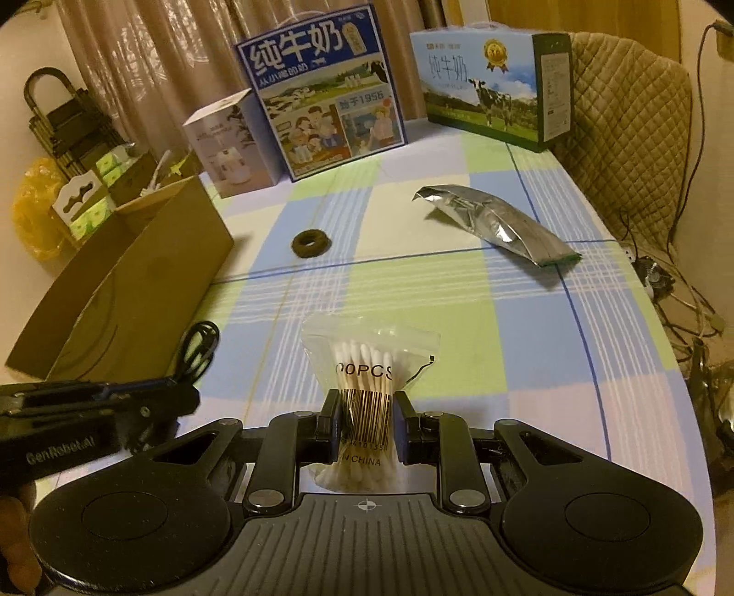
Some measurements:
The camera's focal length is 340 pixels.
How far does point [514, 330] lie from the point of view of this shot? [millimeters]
279

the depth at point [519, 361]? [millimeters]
260

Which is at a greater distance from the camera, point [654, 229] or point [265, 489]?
point [654, 229]

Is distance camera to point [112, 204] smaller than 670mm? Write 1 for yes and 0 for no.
0

